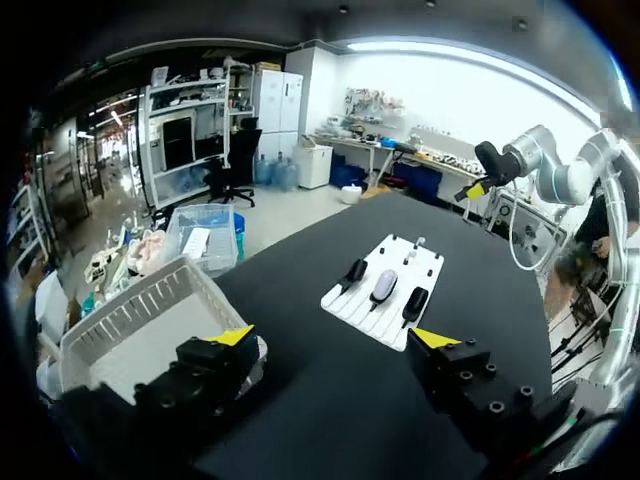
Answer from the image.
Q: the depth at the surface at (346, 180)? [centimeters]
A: 302.4 cm.
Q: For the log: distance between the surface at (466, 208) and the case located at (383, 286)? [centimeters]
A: 284.7 cm.
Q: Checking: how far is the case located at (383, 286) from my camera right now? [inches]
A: 12.6 in.
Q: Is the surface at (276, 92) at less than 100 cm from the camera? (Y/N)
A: N.
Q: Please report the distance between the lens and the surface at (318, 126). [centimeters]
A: 333.7 cm.
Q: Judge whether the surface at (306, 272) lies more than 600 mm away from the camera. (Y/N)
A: N.
